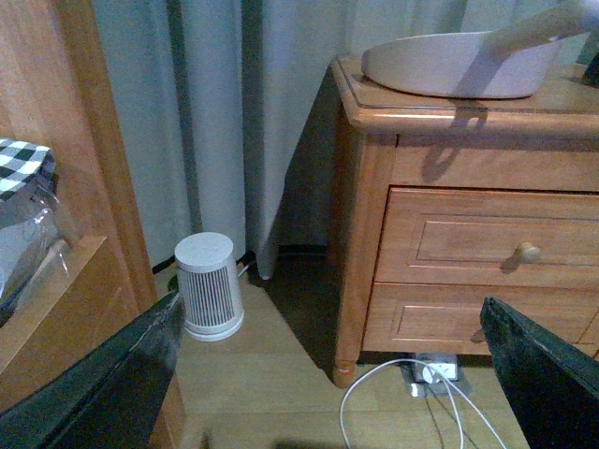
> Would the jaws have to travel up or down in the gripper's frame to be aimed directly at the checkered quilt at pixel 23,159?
Move the gripper down.
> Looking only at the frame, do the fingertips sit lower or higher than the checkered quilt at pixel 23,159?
In the frame, the fingertips appear lower than the checkered quilt at pixel 23,159.
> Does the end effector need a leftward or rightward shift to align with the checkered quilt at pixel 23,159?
Left, as far as I can tell.
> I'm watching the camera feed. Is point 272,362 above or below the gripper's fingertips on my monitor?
In the image, point 272,362 is below the gripper's fingertips.
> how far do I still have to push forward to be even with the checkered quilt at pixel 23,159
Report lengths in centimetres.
Estimated 20.9 cm.
